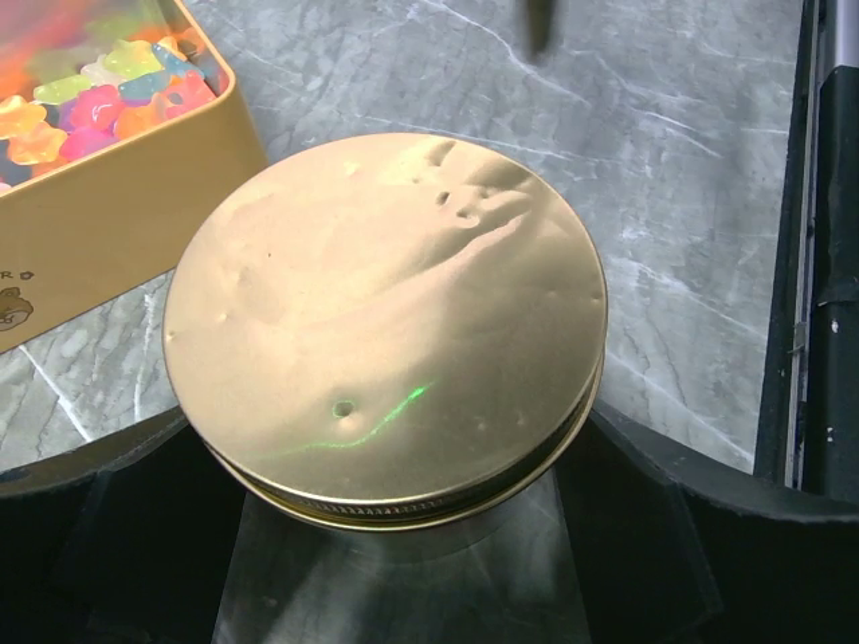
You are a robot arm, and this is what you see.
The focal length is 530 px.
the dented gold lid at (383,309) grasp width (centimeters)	7.8
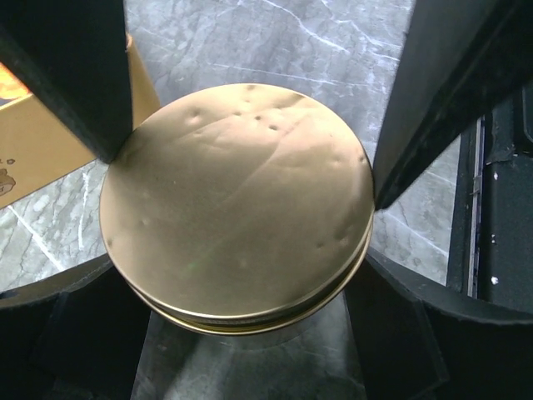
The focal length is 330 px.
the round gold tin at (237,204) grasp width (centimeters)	7.6
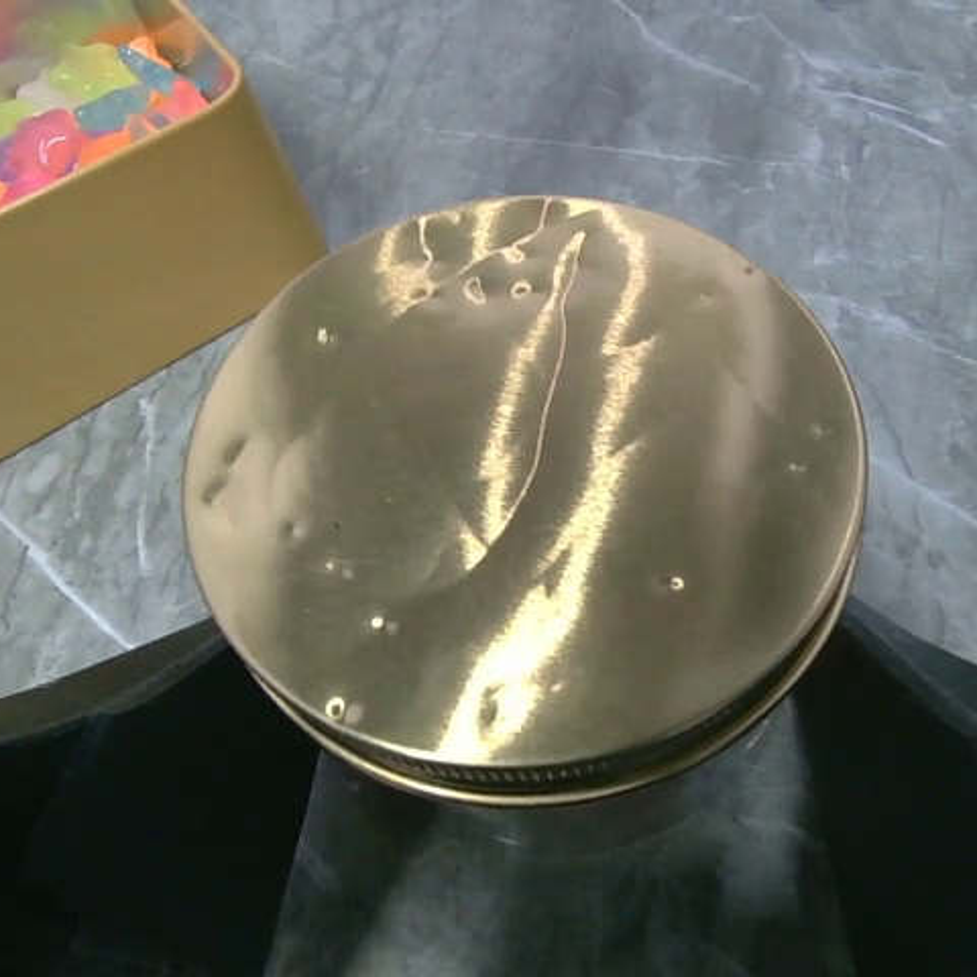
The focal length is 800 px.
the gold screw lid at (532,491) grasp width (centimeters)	7.6
